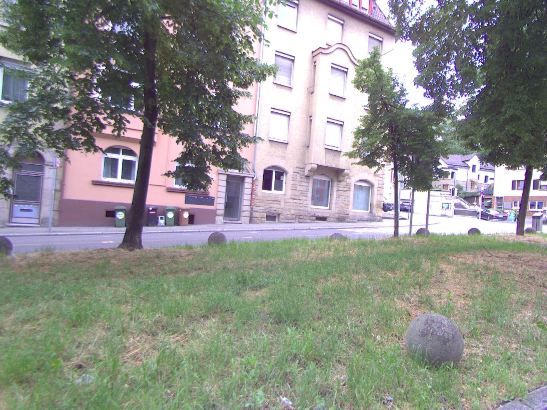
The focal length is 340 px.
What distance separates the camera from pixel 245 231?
15272 millimetres

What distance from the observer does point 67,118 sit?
5403 mm

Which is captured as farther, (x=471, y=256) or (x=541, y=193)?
(x=541, y=193)

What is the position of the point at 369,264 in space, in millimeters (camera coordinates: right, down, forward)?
(1736, 1024, 5948)

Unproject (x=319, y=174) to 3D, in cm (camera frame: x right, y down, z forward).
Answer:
(301, -190, 2162)

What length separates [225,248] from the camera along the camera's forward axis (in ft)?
26.5

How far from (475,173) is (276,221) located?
67782 mm

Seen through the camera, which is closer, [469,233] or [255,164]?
[469,233]

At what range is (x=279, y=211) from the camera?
20.0 m

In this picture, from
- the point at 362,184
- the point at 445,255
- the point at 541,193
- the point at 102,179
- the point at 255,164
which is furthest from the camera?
the point at 541,193

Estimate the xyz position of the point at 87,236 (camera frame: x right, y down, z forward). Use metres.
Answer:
(-6.57, 1.09, 12.41)

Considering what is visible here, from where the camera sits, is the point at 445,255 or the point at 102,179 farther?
the point at 102,179

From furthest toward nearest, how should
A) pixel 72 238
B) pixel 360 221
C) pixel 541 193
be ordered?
pixel 541 193 > pixel 360 221 > pixel 72 238

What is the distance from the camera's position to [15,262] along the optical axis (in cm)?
597

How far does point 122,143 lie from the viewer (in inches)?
643

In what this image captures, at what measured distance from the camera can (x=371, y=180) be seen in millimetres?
23191

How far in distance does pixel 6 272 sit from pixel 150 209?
11761 mm

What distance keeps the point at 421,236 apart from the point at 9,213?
16498 mm

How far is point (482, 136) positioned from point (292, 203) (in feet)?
43.7

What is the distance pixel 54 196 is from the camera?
15.3 m

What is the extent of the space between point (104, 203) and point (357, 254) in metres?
13.0

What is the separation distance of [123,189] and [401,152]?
502 inches

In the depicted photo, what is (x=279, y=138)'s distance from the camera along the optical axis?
20195 mm
